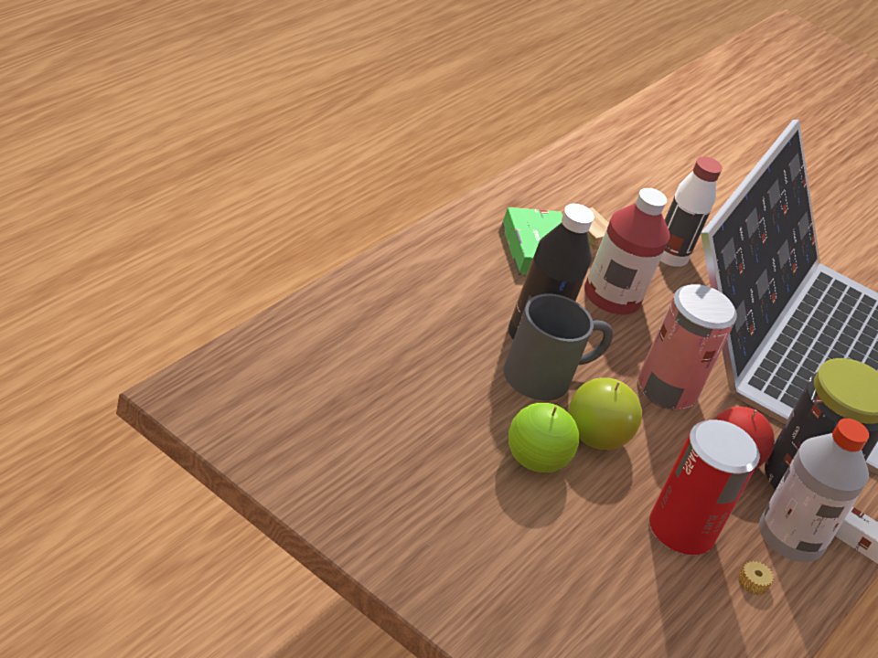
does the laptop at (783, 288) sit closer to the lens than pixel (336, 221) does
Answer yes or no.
yes
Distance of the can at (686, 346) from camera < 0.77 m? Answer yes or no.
no
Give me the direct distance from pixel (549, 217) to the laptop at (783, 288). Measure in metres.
0.28 m
